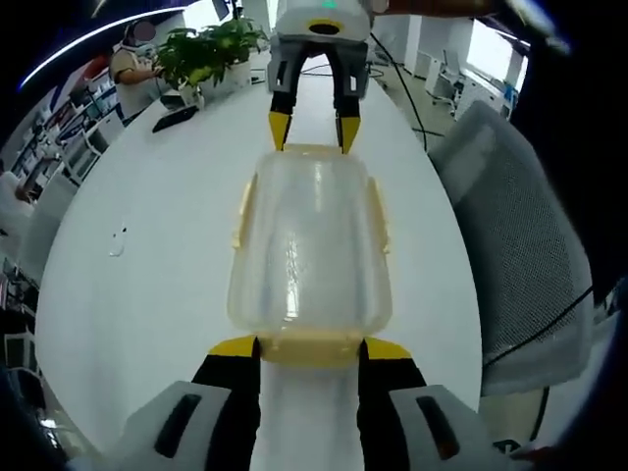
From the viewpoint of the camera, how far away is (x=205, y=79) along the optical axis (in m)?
0.44

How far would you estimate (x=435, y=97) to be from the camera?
2.24m

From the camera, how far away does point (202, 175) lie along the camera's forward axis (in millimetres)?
326

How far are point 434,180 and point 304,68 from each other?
77.6cm

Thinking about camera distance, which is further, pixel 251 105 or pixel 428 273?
pixel 251 105

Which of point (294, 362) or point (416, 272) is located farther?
point (416, 272)

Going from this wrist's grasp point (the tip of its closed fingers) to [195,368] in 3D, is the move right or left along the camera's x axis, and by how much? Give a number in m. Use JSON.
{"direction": "left", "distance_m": 0.129}

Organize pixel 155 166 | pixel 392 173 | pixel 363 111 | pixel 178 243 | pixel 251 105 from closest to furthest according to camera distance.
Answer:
pixel 178 243 < pixel 392 173 < pixel 155 166 < pixel 363 111 < pixel 251 105

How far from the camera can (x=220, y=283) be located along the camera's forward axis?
0.754 feet

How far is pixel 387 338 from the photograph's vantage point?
195 mm

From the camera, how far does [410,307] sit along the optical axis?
20.9 centimetres

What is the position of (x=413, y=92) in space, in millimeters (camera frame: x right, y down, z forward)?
(1658, -2410, 2389)

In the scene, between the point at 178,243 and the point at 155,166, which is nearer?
the point at 178,243

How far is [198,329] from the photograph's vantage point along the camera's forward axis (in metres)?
0.20

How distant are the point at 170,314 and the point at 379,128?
506mm

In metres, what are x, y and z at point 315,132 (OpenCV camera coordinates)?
(0.009, -0.217, 0.373)

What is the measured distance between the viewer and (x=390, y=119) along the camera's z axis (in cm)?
41.2

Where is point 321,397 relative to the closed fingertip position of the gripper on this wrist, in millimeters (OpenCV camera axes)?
(13, 106, 42)

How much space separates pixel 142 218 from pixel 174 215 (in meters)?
0.09

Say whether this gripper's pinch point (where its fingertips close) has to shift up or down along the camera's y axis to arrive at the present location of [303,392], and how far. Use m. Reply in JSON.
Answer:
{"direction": "down", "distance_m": 0.101}

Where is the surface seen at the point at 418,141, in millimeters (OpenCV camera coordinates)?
(233, -218, 368)

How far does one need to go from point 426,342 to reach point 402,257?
4.28 inches

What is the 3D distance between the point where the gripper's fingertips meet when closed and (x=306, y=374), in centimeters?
9.8

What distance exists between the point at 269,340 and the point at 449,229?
0.935 ft

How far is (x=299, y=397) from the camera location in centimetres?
16.7

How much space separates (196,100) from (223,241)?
63.3cm

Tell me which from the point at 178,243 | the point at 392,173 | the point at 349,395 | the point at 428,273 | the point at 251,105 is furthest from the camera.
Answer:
the point at 251,105
